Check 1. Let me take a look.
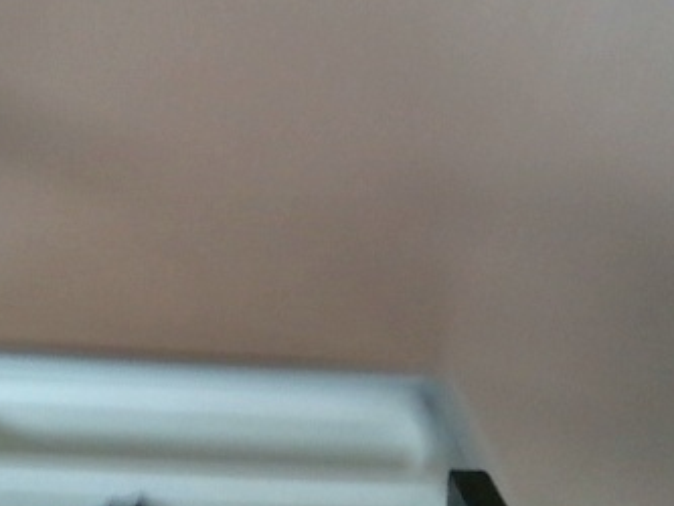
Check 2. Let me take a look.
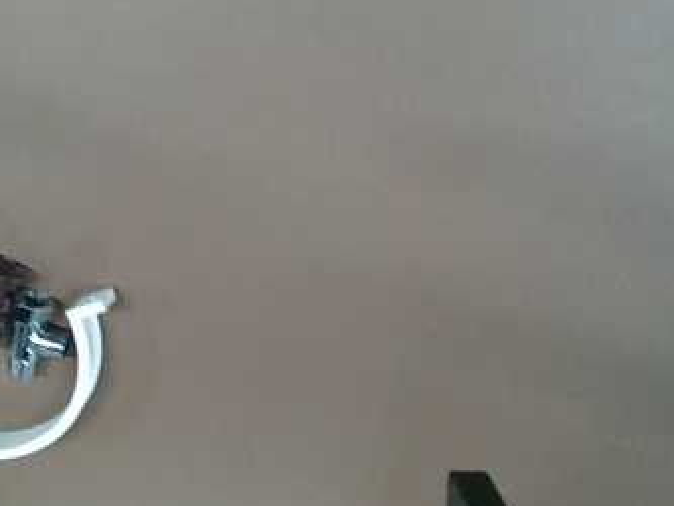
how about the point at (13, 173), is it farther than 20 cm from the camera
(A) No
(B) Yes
B
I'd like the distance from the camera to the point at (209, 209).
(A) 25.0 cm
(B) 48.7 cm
B
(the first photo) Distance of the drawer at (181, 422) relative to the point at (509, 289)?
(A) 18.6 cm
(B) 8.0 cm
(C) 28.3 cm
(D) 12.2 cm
A
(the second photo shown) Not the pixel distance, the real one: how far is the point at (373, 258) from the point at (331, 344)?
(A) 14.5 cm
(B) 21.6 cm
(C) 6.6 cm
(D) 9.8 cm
C
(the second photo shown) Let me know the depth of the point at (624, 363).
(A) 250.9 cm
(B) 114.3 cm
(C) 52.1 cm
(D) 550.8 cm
C
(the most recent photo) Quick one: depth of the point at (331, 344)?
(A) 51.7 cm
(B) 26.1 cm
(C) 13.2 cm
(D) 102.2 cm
A
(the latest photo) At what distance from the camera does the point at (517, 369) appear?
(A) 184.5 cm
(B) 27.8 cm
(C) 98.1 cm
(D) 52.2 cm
D
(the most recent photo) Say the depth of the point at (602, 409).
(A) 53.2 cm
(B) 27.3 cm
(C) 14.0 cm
A
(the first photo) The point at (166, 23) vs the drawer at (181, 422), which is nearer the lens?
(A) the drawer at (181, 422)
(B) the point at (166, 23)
B
